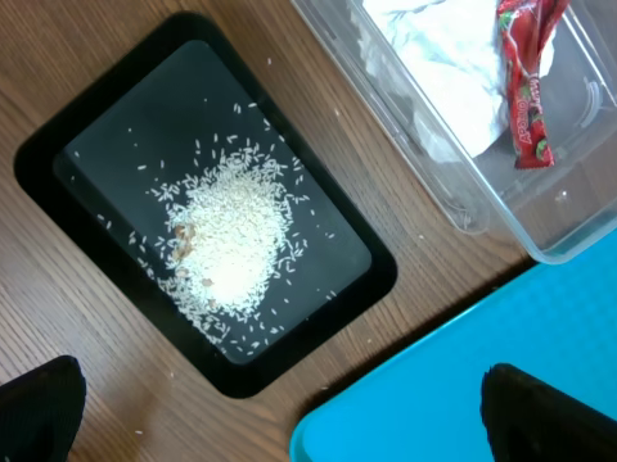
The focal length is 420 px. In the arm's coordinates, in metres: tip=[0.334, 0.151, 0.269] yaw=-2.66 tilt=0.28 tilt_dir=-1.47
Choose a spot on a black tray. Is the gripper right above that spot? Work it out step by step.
Black tray: pixel (157, 108)
Where the gripper would land: (251, 211)
Offset right in the picture: about -0.076 m
Offset up in the picture: about 0.085 m
Picture right, in the arm's axes = (cos(yaw), sin(yaw)) = (cos(-2.66), sin(-2.66)) = (-0.886, -0.463)
Picture up, in the arm's axes = (-sin(yaw), cos(yaw)) = (0.463, -0.886)
Move = offset right * picture right + offset up * picture up = -0.076 * (-0.886, -0.463) + 0.085 * (0.463, -0.886) = (0.107, -0.040) m
Goal = tip + move = (0.334, 0.151) + (0.107, -0.040) = (0.441, 0.111) m
Length of the move = sqrt(0.107^2 + (-0.040)^2) = 0.114 m
Lined up (within 0.02 m)? 0.114 >= 0.02, so no
